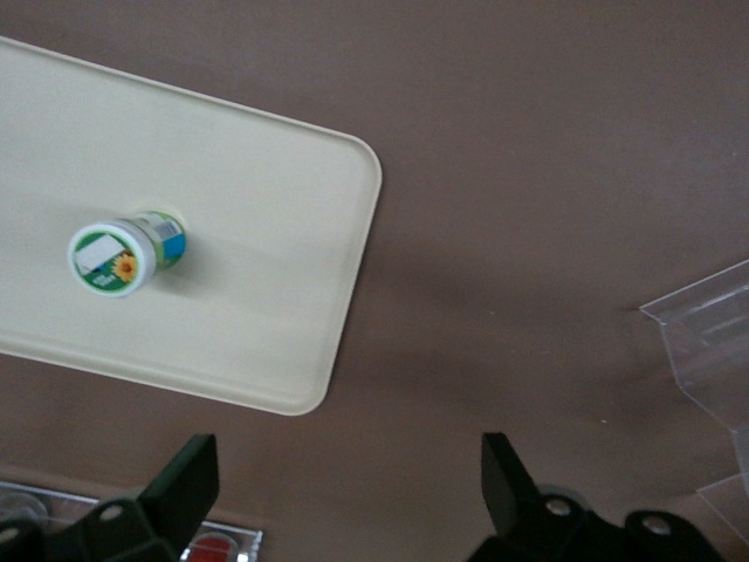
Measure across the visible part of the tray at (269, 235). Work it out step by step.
Physical size ~ 27.5 cm
Edges: (120, 378), (195, 94)
Apparent size = sqrt((195 - 120)**2 + (378 - 94)**2) = 294 px
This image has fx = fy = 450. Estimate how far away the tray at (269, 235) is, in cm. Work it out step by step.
Distance from the camera = focal length * physical size / apparent size = 450 * 27.5 / 294 = 42.1 cm
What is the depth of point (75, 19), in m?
0.350
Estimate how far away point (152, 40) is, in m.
0.356
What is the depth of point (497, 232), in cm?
41.0
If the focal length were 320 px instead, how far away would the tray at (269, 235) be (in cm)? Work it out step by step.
Distance from the camera = focal length * physical size / apparent size = 320 * 27.5 / 294 = 29.9 cm
